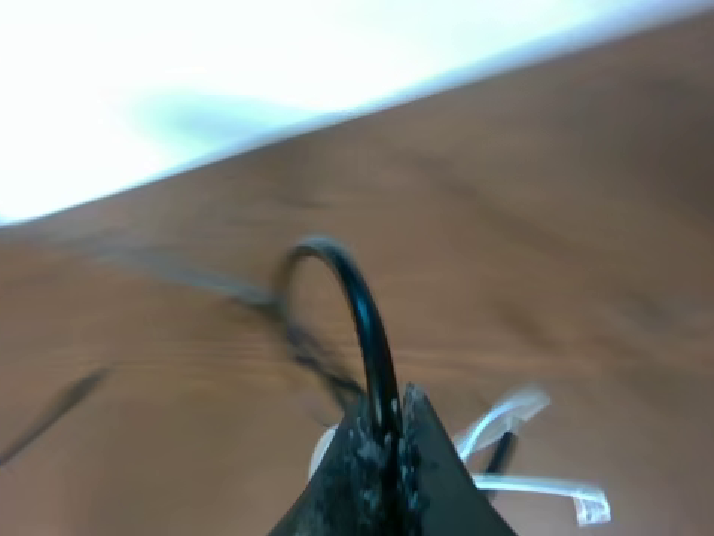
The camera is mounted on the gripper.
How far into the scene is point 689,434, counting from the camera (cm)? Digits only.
35.3
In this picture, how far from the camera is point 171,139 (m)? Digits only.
0.721
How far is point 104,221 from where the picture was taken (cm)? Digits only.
85.4
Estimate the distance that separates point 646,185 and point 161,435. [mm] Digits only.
614
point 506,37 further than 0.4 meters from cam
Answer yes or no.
Yes
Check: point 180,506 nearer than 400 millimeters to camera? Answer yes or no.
No
